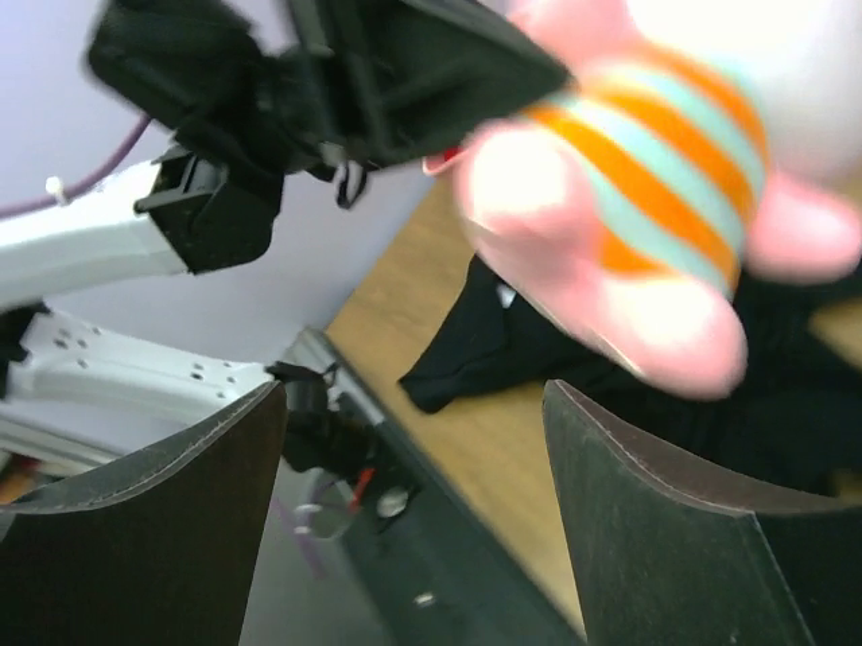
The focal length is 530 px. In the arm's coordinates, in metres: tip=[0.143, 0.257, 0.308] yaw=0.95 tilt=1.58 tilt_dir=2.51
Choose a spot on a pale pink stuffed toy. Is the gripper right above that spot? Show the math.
Pale pink stuffed toy: at (617, 201)
Where the gripper would land: (724, 594)
Gap right in the image: about 0.069 m, after correcting for the viewing angle (in raw pixels, the point is left of the landing spot)
Gap up in the image: about 0.038 m
Image right, in the arm's axes = (cos(yaw), sin(yaw)) = (cos(0.95), sin(0.95)) = (0.582, 0.813)
Image up, in the arm's axes = (-sin(yaw), cos(yaw)) = (-0.813, 0.582)
Move = gap right * image right + gap up * image up = 0.069 * (0.582, 0.813) + 0.038 * (-0.813, 0.582) = (0.009, 0.078) m
New position = tip + move = (0.143, 0.257) + (0.009, 0.078) = (0.152, 0.335) m
Distance to move = sqrt(0.009^2 + 0.078^2) = 0.079 m
Lined up (within 0.02 m)? 0.079 >= 0.02, so no
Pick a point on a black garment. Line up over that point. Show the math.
Black garment: at (788, 427)
Where the gripper would land: (724, 594)
Gap right in the image: about 0.073 m
Gap up in the image: about 0.080 m
Image right, in the arm's axes = (cos(yaw), sin(yaw)) = (cos(0.95), sin(0.95)) = (0.582, 0.813)
Image up, in the arm's axes = (-sin(yaw), cos(yaw)) = (-0.813, 0.582)
Move = gap right * image right + gap up * image up = 0.073 * (0.582, 0.813) + 0.080 * (-0.813, 0.582) = (-0.023, 0.106) m
New position = tip + move = (0.143, 0.257) + (-0.023, 0.106) = (0.120, 0.363) m
Distance to move = sqrt((-0.023)^2 + 0.106^2) = 0.108 m
Lined up before moving (within 0.02 m)? 0.108 >= 0.02, so no
